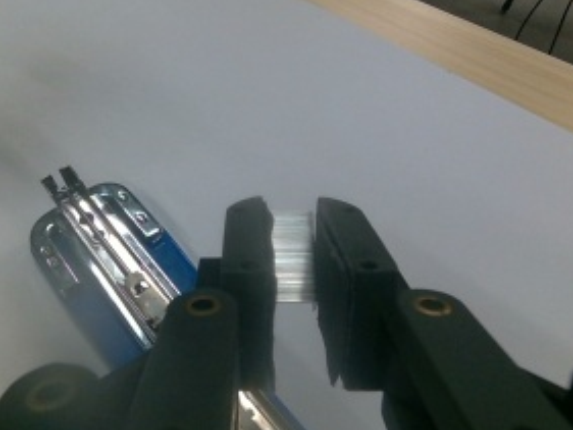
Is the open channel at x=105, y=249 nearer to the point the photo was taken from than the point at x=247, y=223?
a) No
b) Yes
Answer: a
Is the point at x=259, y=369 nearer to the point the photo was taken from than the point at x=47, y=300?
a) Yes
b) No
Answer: a
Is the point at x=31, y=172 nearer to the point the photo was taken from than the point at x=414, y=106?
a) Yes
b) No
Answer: a
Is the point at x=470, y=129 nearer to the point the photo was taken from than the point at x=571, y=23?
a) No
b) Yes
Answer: b
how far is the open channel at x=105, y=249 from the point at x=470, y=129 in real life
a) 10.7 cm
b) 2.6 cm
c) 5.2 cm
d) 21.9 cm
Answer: d
